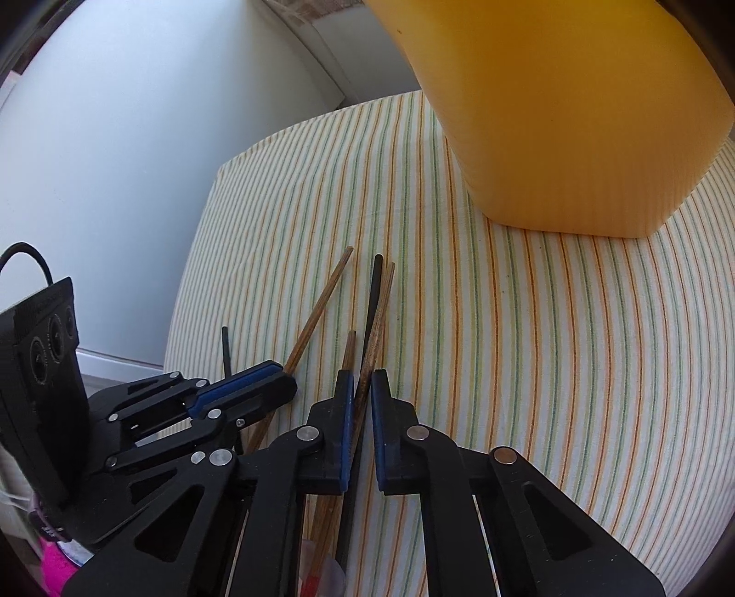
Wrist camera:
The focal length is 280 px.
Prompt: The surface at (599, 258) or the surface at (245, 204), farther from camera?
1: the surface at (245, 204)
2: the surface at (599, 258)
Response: 1

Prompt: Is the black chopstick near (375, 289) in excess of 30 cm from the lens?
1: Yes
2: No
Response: 2

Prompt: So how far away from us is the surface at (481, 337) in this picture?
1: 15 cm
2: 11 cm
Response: 2

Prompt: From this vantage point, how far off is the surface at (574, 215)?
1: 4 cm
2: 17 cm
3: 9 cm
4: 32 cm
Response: 3

